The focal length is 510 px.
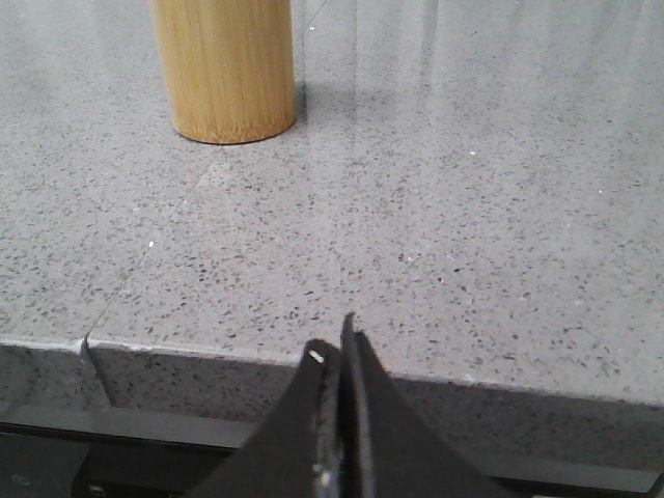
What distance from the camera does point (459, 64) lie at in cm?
42.3

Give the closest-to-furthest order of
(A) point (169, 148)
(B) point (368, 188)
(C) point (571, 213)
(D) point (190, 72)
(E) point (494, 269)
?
(E) point (494, 269) → (C) point (571, 213) → (B) point (368, 188) → (D) point (190, 72) → (A) point (169, 148)

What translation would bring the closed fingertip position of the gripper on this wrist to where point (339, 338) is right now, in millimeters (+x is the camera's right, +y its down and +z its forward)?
(1, 4, 65)

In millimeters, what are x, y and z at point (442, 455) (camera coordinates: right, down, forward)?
(15, 29, 69)

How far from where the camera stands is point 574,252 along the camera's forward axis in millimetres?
218

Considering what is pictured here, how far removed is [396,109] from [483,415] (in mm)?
232

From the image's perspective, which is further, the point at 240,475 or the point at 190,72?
the point at 190,72

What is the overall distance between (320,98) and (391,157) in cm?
10.4

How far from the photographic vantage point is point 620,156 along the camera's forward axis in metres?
0.29

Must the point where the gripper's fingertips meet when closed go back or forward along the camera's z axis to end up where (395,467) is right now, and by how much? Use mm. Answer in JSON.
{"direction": "back", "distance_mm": 50}

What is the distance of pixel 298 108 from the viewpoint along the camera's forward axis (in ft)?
1.17

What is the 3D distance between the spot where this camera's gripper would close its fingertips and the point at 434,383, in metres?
0.06

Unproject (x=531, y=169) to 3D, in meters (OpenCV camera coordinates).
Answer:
(0.110, -0.036, 0.278)

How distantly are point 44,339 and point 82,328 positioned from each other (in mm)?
13

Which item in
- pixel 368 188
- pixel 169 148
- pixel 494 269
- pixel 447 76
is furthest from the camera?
pixel 447 76

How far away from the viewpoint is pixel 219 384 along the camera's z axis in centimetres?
18.4

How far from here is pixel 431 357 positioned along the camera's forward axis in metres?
0.17

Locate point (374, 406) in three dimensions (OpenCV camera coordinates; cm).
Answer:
(0.7, 2.7, 8.3)

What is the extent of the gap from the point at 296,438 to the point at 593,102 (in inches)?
13.93

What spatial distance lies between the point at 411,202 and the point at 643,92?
228mm

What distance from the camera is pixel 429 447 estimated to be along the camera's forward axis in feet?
0.23

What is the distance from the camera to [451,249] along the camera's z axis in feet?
0.73

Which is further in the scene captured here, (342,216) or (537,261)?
(342,216)

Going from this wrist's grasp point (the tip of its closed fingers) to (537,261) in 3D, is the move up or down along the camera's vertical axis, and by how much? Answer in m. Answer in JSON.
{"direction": "up", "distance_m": 0.022}

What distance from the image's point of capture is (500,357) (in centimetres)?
17.4

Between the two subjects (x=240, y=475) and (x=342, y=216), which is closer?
(x=240, y=475)

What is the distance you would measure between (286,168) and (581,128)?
0.18m
